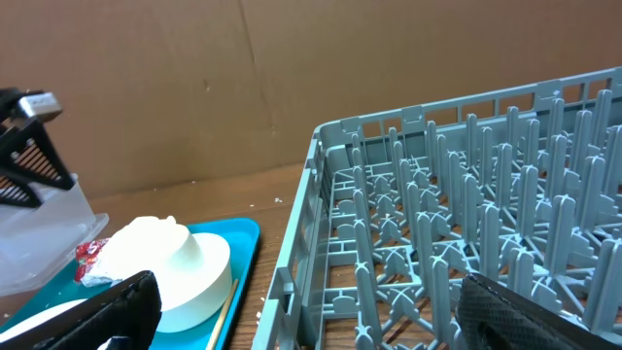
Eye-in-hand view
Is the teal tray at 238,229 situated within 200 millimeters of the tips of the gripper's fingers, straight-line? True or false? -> False
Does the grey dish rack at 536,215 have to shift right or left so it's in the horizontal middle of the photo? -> Left
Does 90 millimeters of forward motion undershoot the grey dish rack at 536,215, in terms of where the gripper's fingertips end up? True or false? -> True
